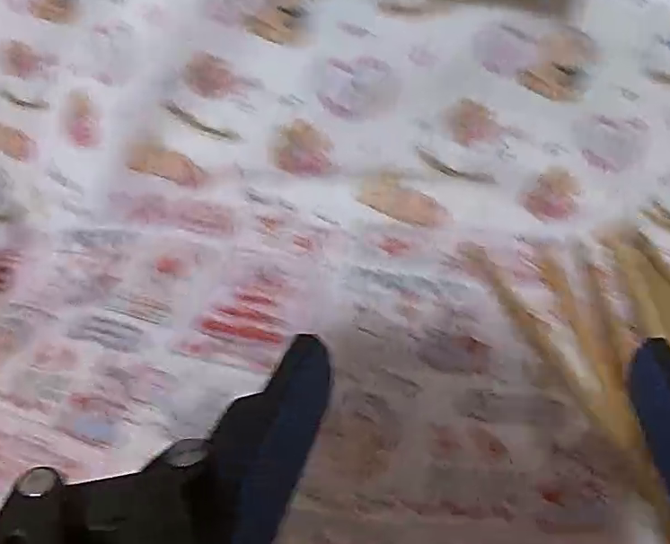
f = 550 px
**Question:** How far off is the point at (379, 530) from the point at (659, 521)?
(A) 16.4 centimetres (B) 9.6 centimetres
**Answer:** (B) 9.6 centimetres

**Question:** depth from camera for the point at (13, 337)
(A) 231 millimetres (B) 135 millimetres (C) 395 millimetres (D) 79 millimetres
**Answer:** (A) 231 millimetres

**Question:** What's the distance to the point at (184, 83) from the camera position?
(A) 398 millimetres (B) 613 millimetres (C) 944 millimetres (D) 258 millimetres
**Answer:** (D) 258 millimetres

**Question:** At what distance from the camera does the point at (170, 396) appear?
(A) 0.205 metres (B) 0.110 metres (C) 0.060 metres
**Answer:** (A) 0.205 metres

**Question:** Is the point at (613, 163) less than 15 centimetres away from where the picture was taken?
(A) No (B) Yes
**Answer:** (A) No

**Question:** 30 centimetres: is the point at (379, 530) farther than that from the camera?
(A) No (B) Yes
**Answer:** (A) No

